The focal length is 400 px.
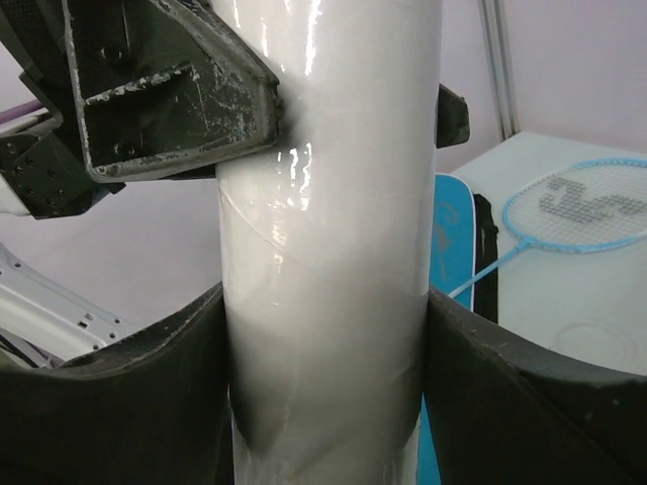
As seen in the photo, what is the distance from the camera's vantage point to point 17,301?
369mm

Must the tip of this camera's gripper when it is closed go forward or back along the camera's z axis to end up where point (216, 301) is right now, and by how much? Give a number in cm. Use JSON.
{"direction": "back", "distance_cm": 3.4}

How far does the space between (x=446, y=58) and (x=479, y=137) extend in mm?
191

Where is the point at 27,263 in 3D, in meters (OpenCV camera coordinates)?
(-0.486, 0.030, 0.633)

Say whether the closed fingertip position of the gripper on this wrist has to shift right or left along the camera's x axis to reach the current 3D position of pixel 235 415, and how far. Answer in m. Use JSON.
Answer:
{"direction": "left", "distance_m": 0.026}

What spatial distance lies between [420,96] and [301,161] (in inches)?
1.21

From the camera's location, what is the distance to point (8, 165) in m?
0.23

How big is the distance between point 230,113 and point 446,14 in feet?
2.58

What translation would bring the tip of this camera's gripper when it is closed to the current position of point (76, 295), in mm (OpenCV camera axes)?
(-262, 36, 260)

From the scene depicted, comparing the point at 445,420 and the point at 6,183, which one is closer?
the point at 445,420

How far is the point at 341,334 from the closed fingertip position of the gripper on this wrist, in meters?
0.06

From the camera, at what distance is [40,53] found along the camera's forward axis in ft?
0.65

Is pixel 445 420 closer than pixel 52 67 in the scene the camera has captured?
Yes

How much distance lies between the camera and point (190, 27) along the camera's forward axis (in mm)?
89

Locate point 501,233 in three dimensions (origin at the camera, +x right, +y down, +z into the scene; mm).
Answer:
(258, -16, 583)

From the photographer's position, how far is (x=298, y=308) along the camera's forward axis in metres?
0.09

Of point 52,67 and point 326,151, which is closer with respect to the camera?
point 326,151

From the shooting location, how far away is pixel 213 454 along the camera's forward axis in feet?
0.34

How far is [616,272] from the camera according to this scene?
0.46 metres

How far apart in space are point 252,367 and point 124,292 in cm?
70.3

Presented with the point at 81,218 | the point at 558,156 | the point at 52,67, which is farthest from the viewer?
the point at 558,156

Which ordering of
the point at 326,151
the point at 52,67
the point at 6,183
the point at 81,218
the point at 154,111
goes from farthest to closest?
1. the point at 81,218
2. the point at 6,183
3. the point at 52,67
4. the point at 154,111
5. the point at 326,151

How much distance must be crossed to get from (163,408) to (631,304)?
0.49 meters

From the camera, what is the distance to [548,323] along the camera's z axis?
0.44m

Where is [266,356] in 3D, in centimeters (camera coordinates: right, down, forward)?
(-1.5, 2.8, 9.8)

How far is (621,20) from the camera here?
0.56m

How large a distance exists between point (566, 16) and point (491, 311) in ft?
1.66
